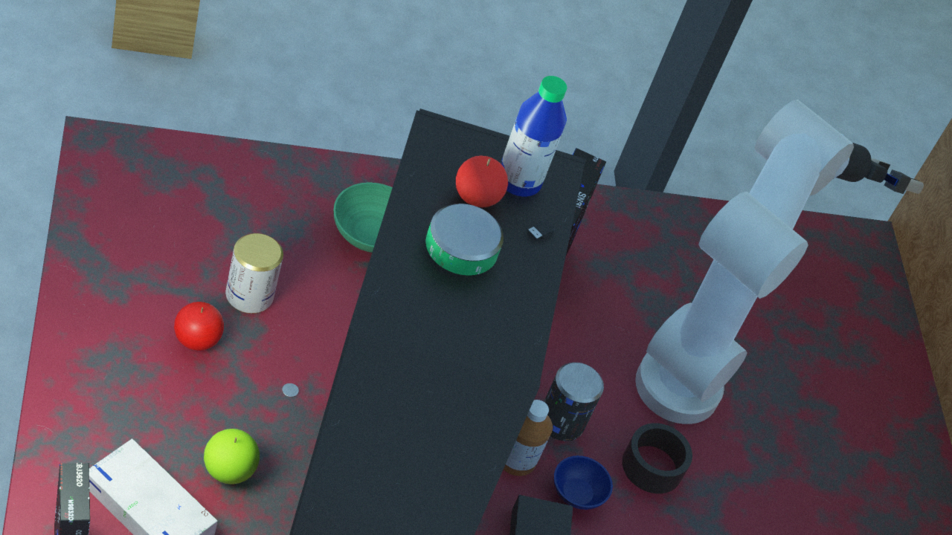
the point at [315, 279] vs the box at [73, 500] farther: The point at [315, 279].
the can at [253, 273] vs the point at [754, 82] farther: The point at [754, 82].
the point at [671, 190] vs the coin at [290, 390] farther: The point at [671, 190].
the point at [451, 163] vs the point at [558, 423] farther: The point at [558, 423].
d(the box at [73, 500], the coin at [290, 390]): 0.5 meters.
depth to the point at [301, 279]: 2.7 meters.
line length the point at [451, 163] to the can at [253, 273]: 0.6 meters.
